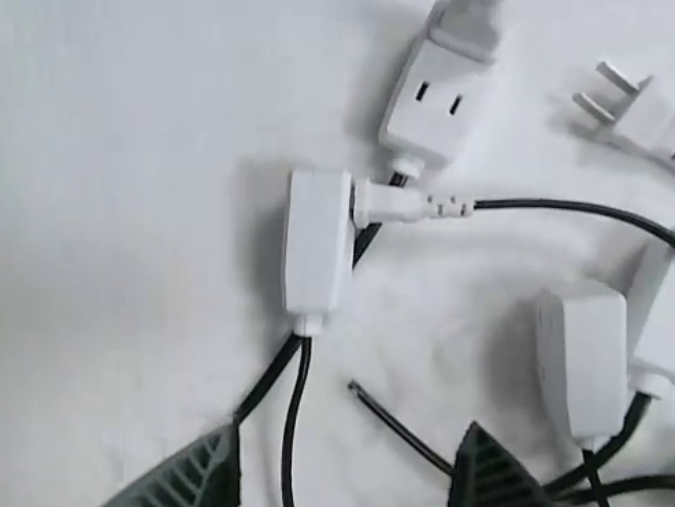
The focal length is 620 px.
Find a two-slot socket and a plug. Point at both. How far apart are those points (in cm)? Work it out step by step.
Two-slot socket: pixel (423, 88), depth: about 20.1 cm
Plug: pixel (582, 315), depth: about 19.0 cm
Gap across the image: about 8.7 cm
Depth gap = 20.1 - 19.0 = 1.1 cm
Distance = sqrt(gap across the image^2 + depth gap^2) = sqrt(8.7^2 + 1.1^2) = 8.8 cm
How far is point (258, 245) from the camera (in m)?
0.229
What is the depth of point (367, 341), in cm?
22.8
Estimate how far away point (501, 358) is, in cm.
22.4
